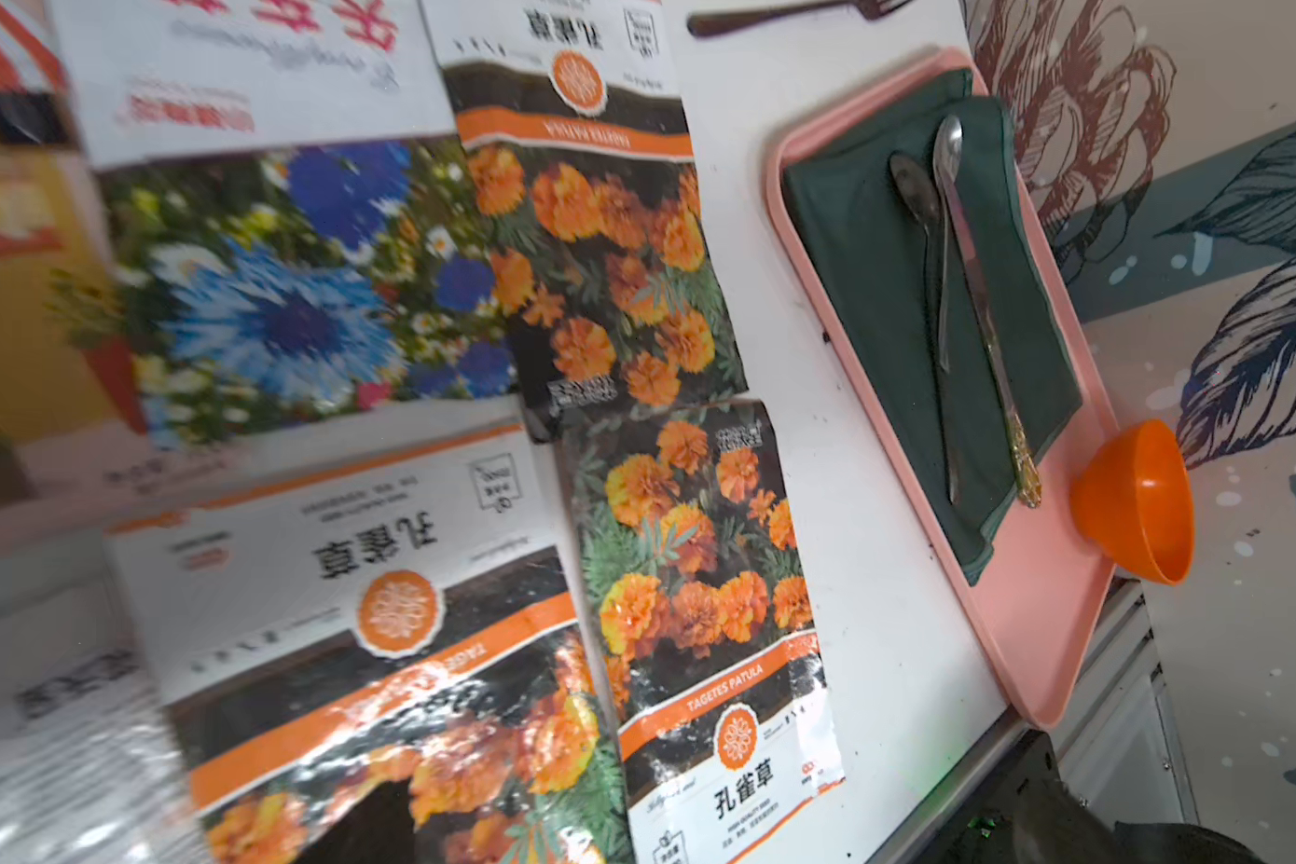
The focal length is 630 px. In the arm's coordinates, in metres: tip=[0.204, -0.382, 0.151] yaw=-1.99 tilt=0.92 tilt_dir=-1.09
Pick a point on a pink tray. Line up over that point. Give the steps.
Pink tray: pixel (1036, 597)
Going straight down, the gripper lands at: (444, 689)
Gap right in the image ≈ 0.377 m
Gap up in the image ≈ 0.021 m
Image right, in the arm's axes = (cos(yaw), sin(yaw)) = (cos(-1.99), sin(-1.99)) = (-0.407, -0.913)
Image up, in the arm's axes = (-sin(yaw), cos(yaw)) = (0.913, -0.407)
Move = gap right × image right + gap up × image up = 0.377 × (-0.407, -0.913) + 0.021 × (0.913, -0.407) = (-0.134, -0.353) m
New position = tip + move = (0.204, -0.382) + (-0.134, -0.353) = (0.070, -0.735) m
Length of the move = √((-0.134)² + (-0.353)²) = 0.378 m
Lined up to begin with (within 0.02 m)? 0.378 ≥ 0.02, so no
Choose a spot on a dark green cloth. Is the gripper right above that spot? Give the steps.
Dark green cloth: pixel (868, 244)
Going straight down, the gripper lands at: (444, 689)
Gap right in the image ≈ 0.211 m
Gap up in the image ≈ 0.209 m
Image right, in the arm's axes = (cos(yaw), sin(yaw)) = (cos(-1.99), sin(-1.99)) = (-0.407, -0.913)
Image up, in the arm's axes = (-sin(yaw), cos(yaw)) = (0.913, -0.407)
Move = gap right × image right + gap up × image up = 0.211 × (-0.407, -0.913) + 0.209 × (0.913, -0.407) = (0.105, -0.278) m
New position = tip + move = (0.204, -0.382) + (0.105, -0.278) = (0.309, -0.660) m
Length of the move = √(0.105² + (-0.278)²) = 0.297 m
Lined up (within 0.02 m)? 0.297 ≥ 0.02, so no
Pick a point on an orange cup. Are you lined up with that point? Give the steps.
Orange cup: pixel (1129, 493)
Going straight down, the gripper lands at: (444, 689)
Gap right in the image ≈ 0.421 m
Gap up in the image ≈ 0.086 m
Image right, in the arm's axes = (cos(yaw), sin(yaw)) = (cos(-1.99), sin(-1.99)) = (-0.407, -0.913)
Image up, in the arm's axes = (-sin(yaw), cos(yaw)) = (0.913, -0.407)
Move = gap right × image right + gap up × image up = 0.421 × (-0.407, -0.913) + 0.086 × (0.913, -0.407) = (-0.093, -0.419) m
New position = tip + move = (0.204, -0.382) + (-0.093, -0.419) = (0.111, -0.801) m
Length of the move = √((-0.093)² + (-0.419)²) = 0.429 m
Lined up (within 0.02 m)? 0.429 ≥ 0.02, so no
